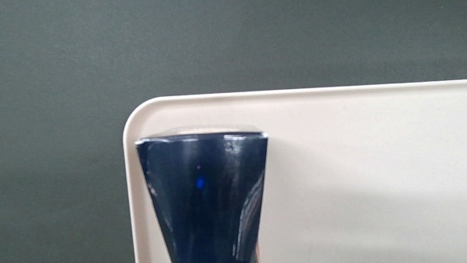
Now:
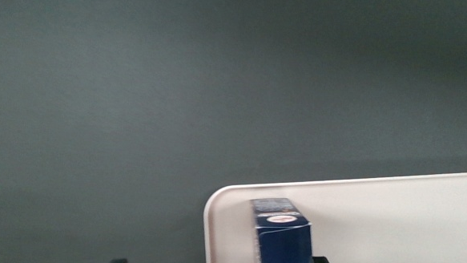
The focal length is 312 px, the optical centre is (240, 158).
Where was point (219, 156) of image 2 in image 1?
[144, 58]
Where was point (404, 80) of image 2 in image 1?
out of view
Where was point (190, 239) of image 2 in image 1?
[108, 176]
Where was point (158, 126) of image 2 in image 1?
[54, 14]
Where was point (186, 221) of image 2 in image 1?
[101, 151]
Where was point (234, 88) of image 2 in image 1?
out of view
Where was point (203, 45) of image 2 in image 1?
out of view
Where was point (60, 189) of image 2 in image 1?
out of view
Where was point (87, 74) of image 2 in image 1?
out of view
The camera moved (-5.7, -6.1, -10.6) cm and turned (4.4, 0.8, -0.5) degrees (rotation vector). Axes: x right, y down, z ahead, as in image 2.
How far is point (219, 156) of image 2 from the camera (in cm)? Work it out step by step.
Match in image 1: (144, 58)
Lens distortion: small
Without the rotation = (144, 58) rotated by (-4.4, -0.8, 0.5) degrees = (142, 83)
Parallax in x = 142 - 219 = -77 px
Pixels from centre = 142 - 240 = -98 px
Depth = (focal length × move right - pixels from centre × move ahead) / parallax = (312 × (-5.7) - (-98) × (-10.6)) / (-77) = (-1778.4 - 1038.8) / (-77) = -2817.2 / (-77) = 36.6 cm
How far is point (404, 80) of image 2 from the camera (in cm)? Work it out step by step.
Match in image 1: out of view, so can't triangulate
Depth by eye ≈ 36.7 cm
